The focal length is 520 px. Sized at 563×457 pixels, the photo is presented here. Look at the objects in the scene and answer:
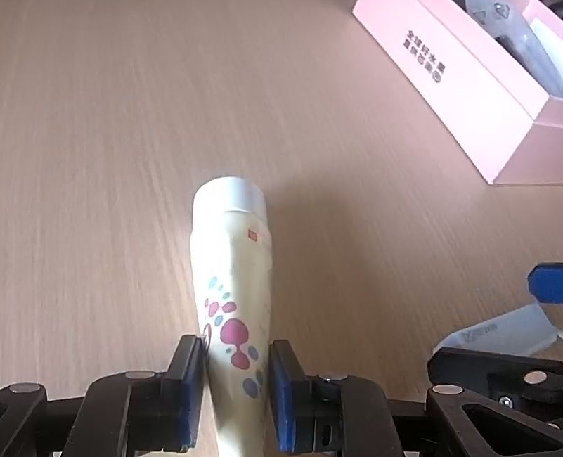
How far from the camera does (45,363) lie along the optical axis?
0.497 feet

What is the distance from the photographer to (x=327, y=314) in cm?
20.1

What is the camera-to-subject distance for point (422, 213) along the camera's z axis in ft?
0.860

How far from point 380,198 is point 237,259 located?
4.95 inches

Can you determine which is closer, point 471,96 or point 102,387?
point 102,387

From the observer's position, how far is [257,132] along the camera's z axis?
26.2 centimetres

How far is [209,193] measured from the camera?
0.173 m

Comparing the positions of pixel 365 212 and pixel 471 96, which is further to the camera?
pixel 471 96

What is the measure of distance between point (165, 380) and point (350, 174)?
0.178 metres

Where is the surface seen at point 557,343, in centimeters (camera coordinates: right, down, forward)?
(13.8, 5.6, 23.2)

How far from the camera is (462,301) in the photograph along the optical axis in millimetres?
229

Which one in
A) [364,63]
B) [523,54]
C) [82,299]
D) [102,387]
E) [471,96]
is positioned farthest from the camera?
[523,54]

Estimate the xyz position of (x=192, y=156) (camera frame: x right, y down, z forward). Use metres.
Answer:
(-0.040, -0.033, 0.236)

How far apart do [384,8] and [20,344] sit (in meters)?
0.341

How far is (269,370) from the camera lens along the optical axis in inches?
5.11

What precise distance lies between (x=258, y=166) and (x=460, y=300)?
11.2cm

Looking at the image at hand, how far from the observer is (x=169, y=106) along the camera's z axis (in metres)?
0.254

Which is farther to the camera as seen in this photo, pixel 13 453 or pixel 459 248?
pixel 459 248

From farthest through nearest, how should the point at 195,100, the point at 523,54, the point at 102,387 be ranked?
the point at 523,54
the point at 195,100
the point at 102,387

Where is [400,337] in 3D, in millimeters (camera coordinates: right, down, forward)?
(48, 43, 205)

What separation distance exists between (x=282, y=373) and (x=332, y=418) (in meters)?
0.020

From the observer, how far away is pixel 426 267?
0.236 metres

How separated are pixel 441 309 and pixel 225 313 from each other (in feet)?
0.396
